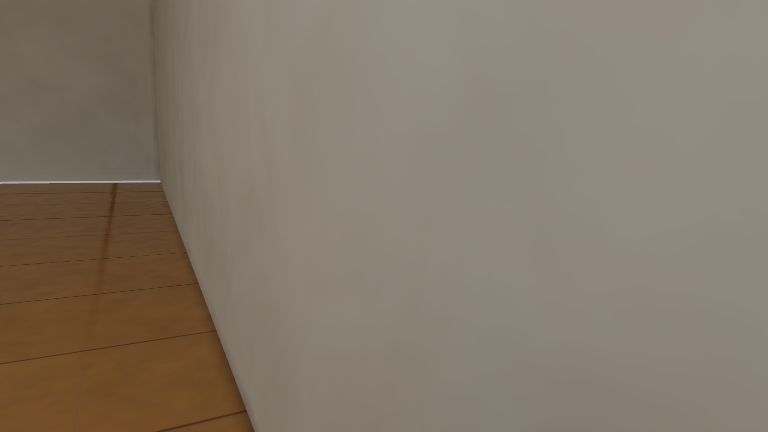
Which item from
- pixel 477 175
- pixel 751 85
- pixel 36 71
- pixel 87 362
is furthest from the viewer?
pixel 36 71

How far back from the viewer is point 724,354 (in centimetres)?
19.1

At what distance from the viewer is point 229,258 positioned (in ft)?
3.986

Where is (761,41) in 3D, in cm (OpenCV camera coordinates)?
(14.4, -6.6, 17.5)

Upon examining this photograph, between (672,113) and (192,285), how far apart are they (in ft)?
6.212

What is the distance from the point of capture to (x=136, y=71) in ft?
13.232

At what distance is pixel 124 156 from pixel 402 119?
4.418 meters

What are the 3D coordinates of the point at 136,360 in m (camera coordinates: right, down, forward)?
(-0.689, 0.402, 1.281)

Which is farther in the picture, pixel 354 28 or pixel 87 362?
pixel 87 362

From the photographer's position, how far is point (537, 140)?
274mm

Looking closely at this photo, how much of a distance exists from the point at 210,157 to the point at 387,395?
1.174 meters

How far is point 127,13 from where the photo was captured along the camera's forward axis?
391.3 cm

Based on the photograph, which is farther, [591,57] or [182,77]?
[182,77]

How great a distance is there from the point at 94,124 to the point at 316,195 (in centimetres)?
420.2

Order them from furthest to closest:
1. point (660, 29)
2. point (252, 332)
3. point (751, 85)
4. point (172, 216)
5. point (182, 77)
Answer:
point (172, 216) → point (182, 77) → point (252, 332) → point (660, 29) → point (751, 85)

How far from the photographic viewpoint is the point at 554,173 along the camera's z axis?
10.40 inches

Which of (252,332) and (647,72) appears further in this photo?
(252,332)

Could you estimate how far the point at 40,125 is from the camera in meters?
3.796

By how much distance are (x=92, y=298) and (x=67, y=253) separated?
63.0cm

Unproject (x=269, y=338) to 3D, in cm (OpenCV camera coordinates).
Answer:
(-21.7, 23.2, 87.2)

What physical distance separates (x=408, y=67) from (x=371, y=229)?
0.165 meters

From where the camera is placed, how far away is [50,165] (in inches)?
152.95

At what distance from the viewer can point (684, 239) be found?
20.3cm
